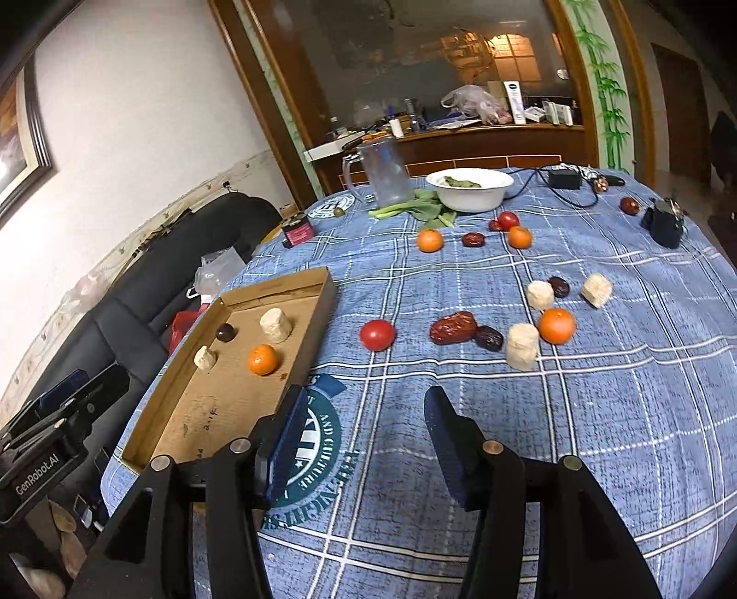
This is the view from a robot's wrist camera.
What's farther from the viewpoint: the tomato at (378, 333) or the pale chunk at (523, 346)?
The tomato
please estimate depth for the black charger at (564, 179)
0.402 m
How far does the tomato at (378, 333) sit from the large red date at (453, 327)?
0.069 m
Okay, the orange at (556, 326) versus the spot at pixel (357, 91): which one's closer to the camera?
The orange at (556, 326)
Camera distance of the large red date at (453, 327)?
0.236 m
